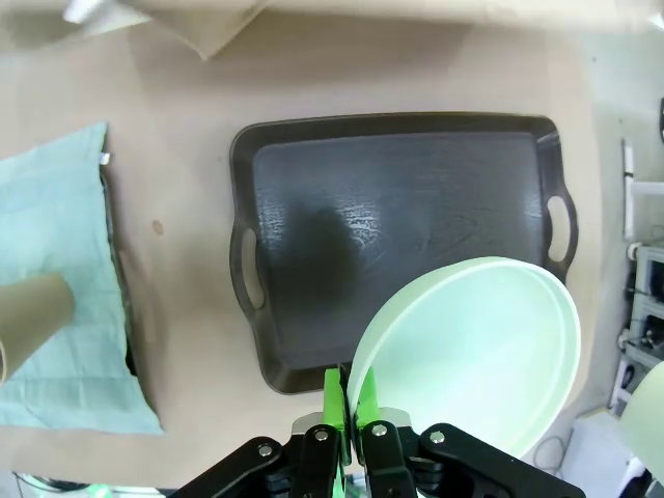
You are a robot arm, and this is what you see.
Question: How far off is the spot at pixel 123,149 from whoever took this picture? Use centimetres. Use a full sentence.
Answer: The spot at pixel 123,149 appears at a camera distance of 34 cm.

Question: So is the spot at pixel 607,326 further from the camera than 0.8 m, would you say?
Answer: yep

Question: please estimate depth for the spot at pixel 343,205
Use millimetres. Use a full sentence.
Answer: The spot at pixel 343,205 appears at a camera distance of 402 mm.

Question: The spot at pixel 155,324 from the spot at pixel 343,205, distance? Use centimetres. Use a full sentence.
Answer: Going straight from the spot at pixel 155,324 to the spot at pixel 343,205 covers 24 cm.

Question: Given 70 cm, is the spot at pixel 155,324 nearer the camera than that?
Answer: yep

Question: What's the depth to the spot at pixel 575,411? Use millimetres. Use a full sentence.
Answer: The spot at pixel 575,411 is at a depth of 1460 mm.

